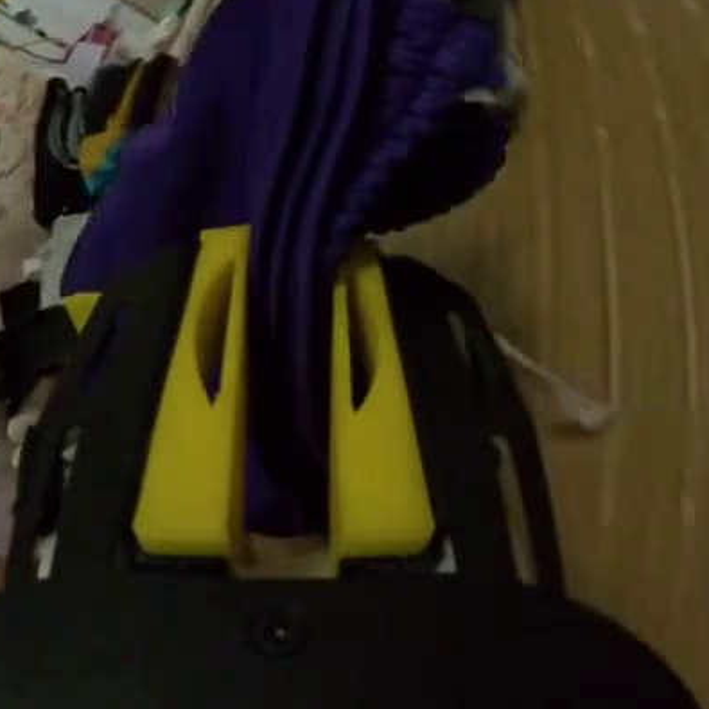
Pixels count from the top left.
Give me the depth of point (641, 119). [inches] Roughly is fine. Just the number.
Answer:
12
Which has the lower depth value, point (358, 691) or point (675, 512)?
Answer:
point (358, 691)
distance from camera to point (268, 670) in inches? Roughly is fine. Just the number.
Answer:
2
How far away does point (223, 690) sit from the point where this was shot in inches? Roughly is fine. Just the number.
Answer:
2
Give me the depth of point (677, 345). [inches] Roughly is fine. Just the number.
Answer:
11
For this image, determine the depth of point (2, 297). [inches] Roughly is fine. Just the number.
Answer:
42
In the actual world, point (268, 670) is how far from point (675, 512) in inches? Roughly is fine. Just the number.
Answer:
12
